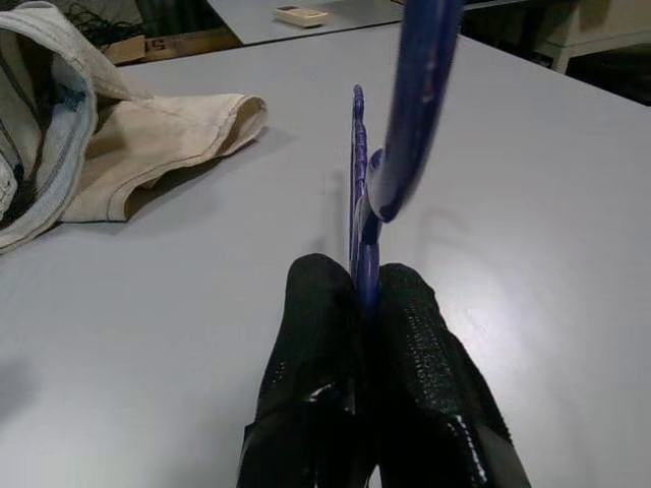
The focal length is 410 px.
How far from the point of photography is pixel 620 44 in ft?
2.951

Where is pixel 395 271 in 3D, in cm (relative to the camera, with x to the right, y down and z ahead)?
(1.5, 0.6, 8.4)

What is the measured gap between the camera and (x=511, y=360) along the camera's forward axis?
198mm

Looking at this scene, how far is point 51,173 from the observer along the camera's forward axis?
0.315 meters

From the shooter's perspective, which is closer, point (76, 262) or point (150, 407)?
point (150, 407)

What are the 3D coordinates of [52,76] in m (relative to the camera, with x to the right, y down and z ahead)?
(-0.221, -0.137, 0.336)

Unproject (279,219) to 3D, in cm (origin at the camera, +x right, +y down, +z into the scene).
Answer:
(-3.1, -1.7, 29.4)

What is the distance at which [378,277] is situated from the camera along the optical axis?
8.5 centimetres

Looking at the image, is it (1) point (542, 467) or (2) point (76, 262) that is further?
(2) point (76, 262)

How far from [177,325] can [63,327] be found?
0.208 ft

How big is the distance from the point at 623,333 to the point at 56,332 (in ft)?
0.972

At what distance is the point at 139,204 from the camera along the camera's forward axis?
0.316 m

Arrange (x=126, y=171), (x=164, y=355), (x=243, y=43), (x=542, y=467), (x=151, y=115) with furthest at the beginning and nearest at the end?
1. (x=243, y=43)
2. (x=151, y=115)
3. (x=126, y=171)
4. (x=164, y=355)
5. (x=542, y=467)

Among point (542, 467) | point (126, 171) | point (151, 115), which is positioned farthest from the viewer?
point (151, 115)

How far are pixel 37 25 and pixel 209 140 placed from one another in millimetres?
138

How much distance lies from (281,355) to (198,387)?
146 millimetres

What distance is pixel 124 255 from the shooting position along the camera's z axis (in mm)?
271

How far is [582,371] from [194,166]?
12.39 inches

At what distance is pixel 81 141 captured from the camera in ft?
1.008

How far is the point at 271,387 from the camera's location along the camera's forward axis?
0.211 feet

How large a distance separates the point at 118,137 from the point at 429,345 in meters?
0.386

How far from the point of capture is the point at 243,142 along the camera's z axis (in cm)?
37.4

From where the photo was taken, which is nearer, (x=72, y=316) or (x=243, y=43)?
(x=72, y=316)
